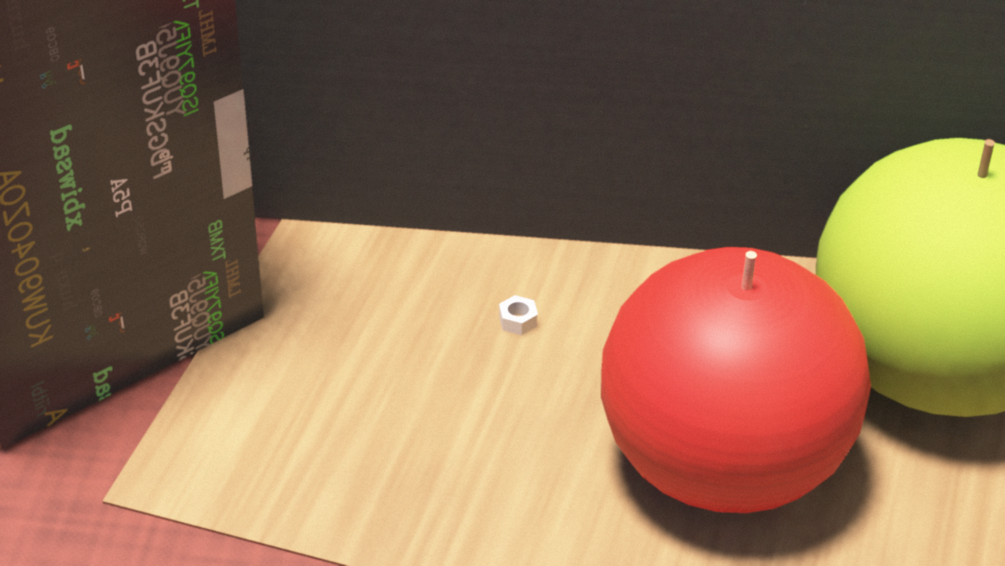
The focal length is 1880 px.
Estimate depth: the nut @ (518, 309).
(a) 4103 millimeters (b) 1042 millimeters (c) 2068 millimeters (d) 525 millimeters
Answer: (d)
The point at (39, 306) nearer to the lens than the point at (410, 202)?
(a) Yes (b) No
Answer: (a)
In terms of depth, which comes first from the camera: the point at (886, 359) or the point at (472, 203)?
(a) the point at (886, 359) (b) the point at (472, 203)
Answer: (a)
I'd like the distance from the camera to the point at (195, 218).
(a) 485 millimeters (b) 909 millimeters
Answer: (a)
